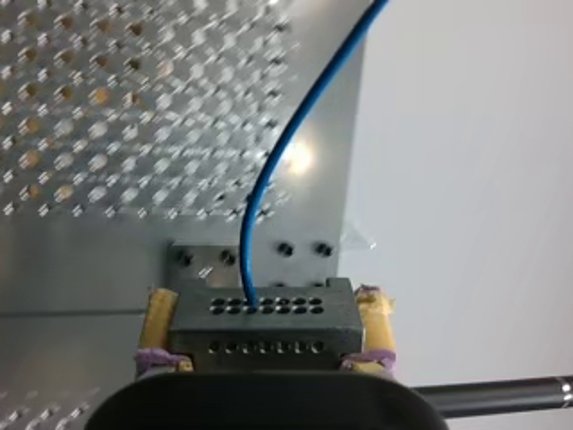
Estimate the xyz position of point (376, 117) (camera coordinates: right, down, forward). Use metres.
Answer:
(0.064, -0.069, 0.388)

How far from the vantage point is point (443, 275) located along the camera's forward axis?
0.436 metres

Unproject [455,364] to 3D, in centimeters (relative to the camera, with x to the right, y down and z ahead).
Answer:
(14.2, 12.6, 46.0)

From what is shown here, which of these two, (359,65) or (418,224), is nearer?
(359,65)

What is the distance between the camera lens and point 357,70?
370mm

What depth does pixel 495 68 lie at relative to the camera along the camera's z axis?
0.400 m

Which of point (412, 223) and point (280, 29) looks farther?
point (412, 223)

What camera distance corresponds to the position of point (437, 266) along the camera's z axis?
1.418 ft

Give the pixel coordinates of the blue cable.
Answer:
(260, 181)

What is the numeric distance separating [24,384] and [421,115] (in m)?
0.331

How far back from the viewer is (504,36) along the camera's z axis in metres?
0.397

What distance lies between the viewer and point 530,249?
0.455 meters

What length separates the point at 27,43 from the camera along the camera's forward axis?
31.3cm

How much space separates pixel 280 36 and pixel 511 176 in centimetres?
21.1

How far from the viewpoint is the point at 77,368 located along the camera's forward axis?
1.173 feet

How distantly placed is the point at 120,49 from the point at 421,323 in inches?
11.91

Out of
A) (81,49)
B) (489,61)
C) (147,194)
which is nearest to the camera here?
(81,49)

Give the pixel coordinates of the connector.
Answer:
(264, 326)

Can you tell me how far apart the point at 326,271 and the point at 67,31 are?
9.12 inches
